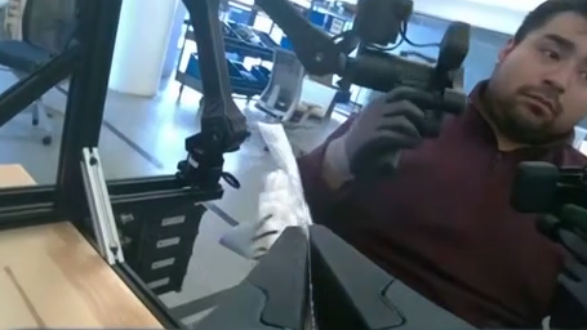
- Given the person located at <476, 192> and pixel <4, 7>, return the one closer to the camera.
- Closer: the person located at <476, 192>
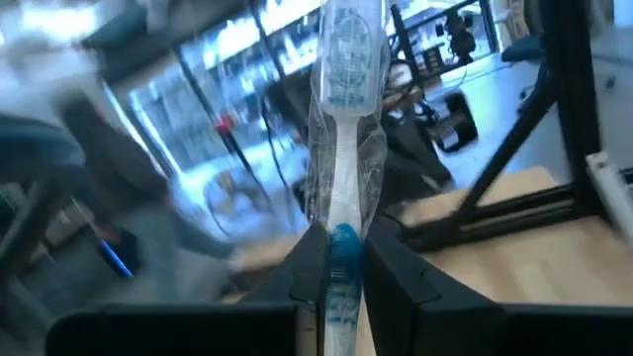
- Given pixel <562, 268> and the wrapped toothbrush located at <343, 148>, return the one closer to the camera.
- Closer: the wrapped toothbrush located at <343, 148>
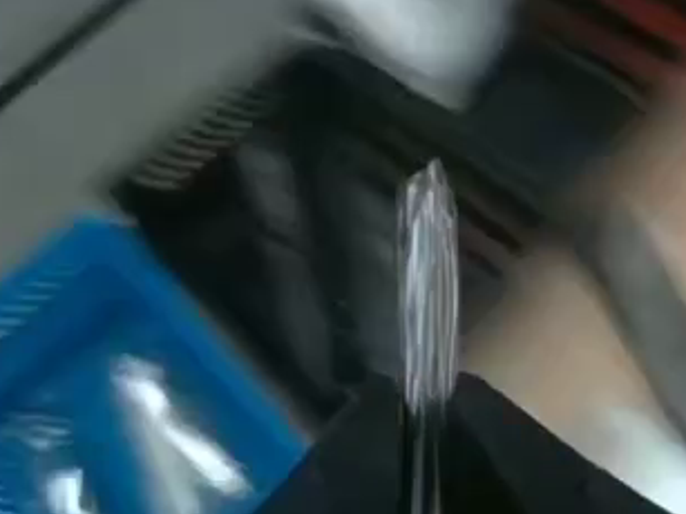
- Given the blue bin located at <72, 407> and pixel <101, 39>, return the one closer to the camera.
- Closer: the blue bin located at <72, 407>
